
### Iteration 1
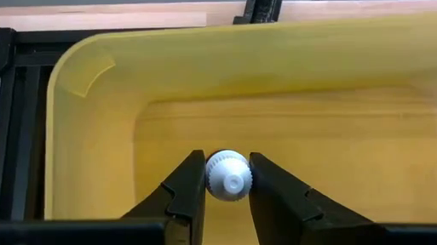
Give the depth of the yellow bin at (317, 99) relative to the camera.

6.2 in

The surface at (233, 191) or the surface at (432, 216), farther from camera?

the surface at (432, 216)

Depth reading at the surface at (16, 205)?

4.9 in


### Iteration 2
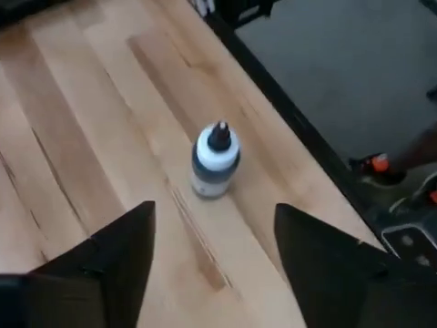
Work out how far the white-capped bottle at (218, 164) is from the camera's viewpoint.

7.6 in

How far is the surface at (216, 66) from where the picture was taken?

13.0 in

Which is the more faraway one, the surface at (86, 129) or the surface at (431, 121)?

the surface at (431, 121)

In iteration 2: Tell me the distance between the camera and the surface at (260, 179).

11.3 in


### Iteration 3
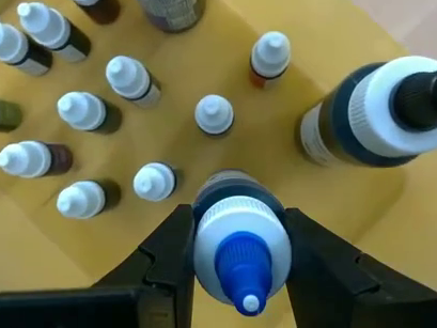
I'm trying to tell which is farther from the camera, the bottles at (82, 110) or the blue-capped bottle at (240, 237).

the bottles

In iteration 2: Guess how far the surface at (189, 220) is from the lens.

10.5 in

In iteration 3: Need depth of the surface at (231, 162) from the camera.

7.6 in

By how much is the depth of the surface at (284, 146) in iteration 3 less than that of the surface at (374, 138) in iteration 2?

44.5 in

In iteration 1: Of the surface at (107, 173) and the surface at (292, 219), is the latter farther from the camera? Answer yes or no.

no

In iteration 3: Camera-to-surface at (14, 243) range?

7.9 in

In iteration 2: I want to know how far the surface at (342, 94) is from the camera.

54.5 in

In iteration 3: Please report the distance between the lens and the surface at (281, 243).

3.4 in

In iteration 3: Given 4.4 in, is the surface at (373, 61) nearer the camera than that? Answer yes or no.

no

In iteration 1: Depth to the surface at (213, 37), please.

3.7 in

